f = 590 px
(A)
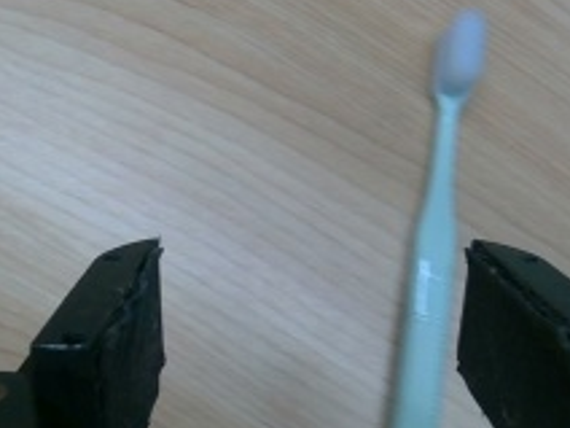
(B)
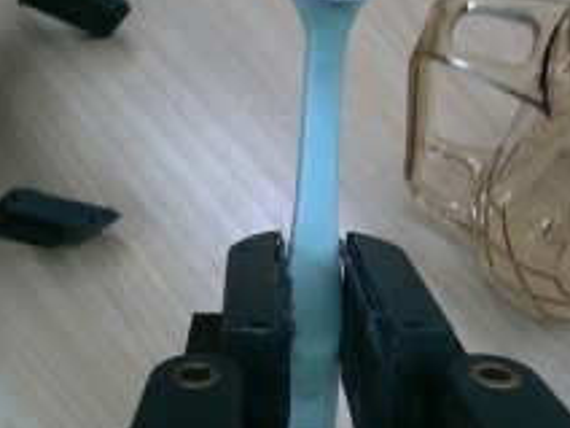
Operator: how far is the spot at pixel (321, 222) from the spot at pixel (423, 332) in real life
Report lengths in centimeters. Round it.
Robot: 3 cm
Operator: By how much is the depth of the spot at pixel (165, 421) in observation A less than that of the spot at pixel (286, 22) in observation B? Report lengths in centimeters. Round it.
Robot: 10 cm
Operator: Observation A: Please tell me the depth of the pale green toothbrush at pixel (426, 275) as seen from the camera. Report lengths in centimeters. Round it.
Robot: 17 cm
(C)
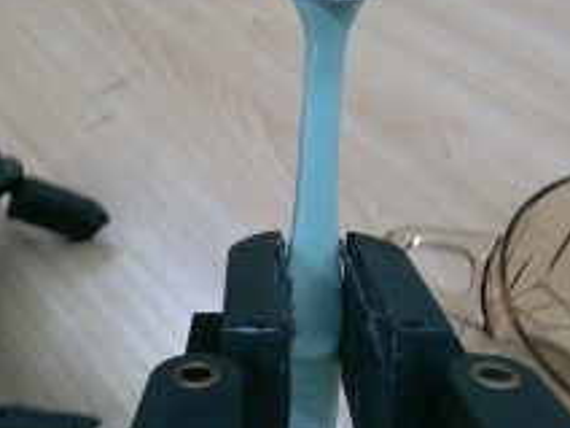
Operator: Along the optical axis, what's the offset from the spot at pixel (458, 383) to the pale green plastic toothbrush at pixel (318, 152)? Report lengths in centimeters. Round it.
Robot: 3 cm
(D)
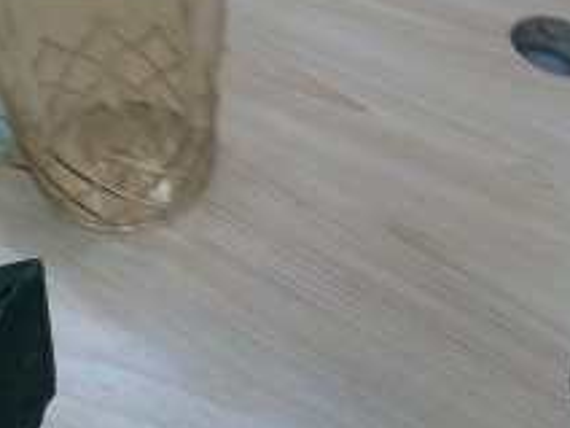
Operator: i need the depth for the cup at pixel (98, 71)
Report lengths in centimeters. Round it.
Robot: 15 cm
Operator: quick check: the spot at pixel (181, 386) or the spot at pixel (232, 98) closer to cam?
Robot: the spot at pixel (181, 386)
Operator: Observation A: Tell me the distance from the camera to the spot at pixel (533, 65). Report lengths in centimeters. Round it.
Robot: 21 cm
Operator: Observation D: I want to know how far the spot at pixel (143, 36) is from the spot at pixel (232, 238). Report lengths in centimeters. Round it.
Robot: 9 cm
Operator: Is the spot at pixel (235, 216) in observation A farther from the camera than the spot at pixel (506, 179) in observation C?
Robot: no
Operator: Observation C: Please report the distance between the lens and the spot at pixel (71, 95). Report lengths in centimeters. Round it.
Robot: 34 cm
